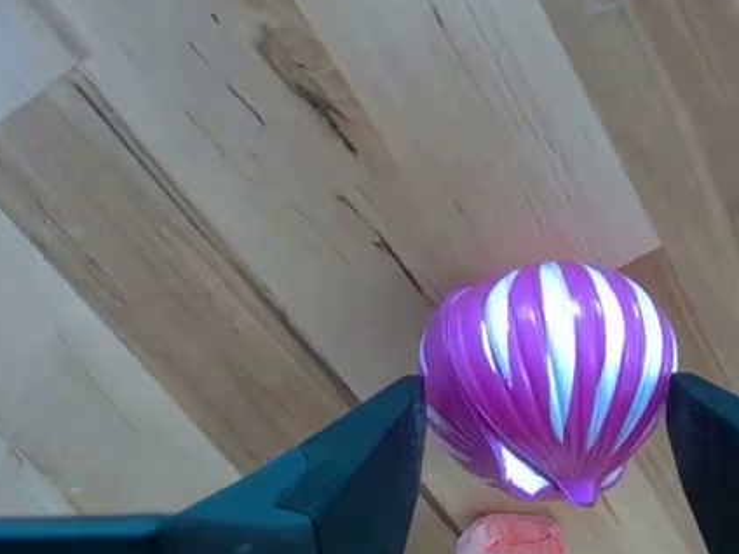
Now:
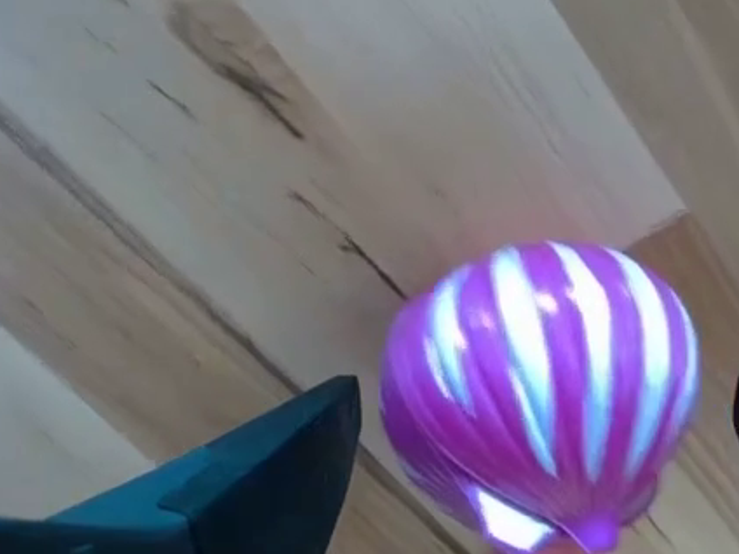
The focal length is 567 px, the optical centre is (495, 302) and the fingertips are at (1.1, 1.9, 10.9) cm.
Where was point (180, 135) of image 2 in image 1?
[251, 137]
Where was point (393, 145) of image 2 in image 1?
[429, 166]
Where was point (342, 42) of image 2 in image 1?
[399, 79]
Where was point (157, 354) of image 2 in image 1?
[202, 318]
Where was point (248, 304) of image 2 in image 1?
[287, 282]
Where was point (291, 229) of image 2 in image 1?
[334, 224]
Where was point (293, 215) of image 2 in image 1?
[338, 213]
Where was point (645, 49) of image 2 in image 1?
[643, 114]
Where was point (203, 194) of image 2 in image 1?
[263, 187]
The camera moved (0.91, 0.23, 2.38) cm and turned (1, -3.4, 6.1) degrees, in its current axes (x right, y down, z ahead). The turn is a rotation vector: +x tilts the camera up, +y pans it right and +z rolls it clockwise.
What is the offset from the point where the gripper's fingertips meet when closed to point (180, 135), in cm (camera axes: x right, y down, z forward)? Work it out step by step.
In image 1: (251, 137)
Lens distortion: small
Without the rotation = (251, 137) rotated by (-1, 3.4, -6.1) degrees = (276, 176)
Disparity in x = 276 - 180 = 96 px
Pixels from centre = 276 - 495 = -219 px
Depth = (focal length × move right - pixels from centre × move ahead) / disparity = (567 × 0.91 - (-219) × 2.38) / 96 = (515.97 - (-521.22)) / 96 = 1037.19 / 96 = 10.8 cm
Right of the camera = (x - centre x) × depth / focal length = (180 - 495) × 10.8 / 567 = -6.0 cm
Down from the camera = (y - centre y) × depth / focal length = (135 - 302) × 10.8 / 567 = -3.2 cm
Offset = (right, down, depth) - fingertips = (-6.0, -3.2, 10.8) - (1.1, 1.9, 10.9) = (-7.1, -5.1, -0.1) cm
Between the fingers? no
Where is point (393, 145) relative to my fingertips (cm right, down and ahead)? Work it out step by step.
In image 1: (429, 166)
Lens distortion: small
Without the rotation = (429, 166) rotated by (-1, 3.4, -6.1) degrees = (450, 183)
Disparity in x = 450 - 393 = 57 px
Pixels from centre = 450 - 495 = -45 px
Depth = (focal length × move right - pixels from centre × move ahead) / disparity = (567 × 0.91 - (-45) × 2.38) / 57 = (515.97 - (-107.1)) / 57 = 623.07 / 57 = 10.9 cm
Right of the camera = (x - centre x) × depth / focal length = (393 - 495) × 10.9 / 567 = -2.0 cm
Down from the camera = (y - centre y) × depth / focal length = (145 - 302) × 10.9 / 567 = -3.0 cm
Offset = (right, down, depth) - fingertips = (-2.0, -3.0, 10.9) - (1.1, 1.9, 10.9) = (-3.1, -4.9, 0.0) cm
Between the fingers? no
